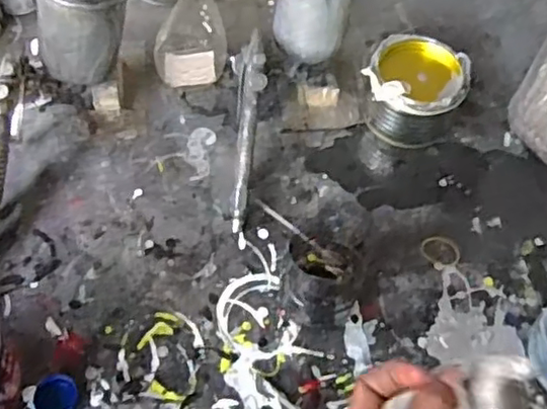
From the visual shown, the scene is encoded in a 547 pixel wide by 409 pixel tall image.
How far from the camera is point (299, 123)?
68.7 cm

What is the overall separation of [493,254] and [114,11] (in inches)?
16.63

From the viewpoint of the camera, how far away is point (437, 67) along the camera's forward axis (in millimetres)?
649

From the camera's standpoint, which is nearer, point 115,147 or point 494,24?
point 115,147

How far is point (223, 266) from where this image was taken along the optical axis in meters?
0.607

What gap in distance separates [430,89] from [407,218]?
130 mm

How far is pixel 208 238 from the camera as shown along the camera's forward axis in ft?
2.034

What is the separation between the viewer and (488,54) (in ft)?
2.479

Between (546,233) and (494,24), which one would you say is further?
(494,24)

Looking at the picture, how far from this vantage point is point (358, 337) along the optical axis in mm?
579

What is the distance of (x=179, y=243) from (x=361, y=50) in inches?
12.22

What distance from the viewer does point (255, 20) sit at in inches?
29.91

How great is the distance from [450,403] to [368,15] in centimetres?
54.7

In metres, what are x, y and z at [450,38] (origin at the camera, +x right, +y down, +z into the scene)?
(0.214, -0.201, 0.756)

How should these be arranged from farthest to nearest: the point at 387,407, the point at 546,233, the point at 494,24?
1. the point at 494,24
2. the point at 546,233
3. the point at 387,407

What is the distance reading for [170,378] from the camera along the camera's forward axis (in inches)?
21.79

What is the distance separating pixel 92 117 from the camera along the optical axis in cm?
66.9

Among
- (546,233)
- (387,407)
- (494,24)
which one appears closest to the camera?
(387,407)

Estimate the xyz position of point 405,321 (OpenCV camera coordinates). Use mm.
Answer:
(116, 98, 584)

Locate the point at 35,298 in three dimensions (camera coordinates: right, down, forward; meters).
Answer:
(-0.203, 0.076, 0.576)

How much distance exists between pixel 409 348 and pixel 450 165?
0.204 meters

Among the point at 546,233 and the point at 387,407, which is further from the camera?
the point at 546,233

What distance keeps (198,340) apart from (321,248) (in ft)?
0.464
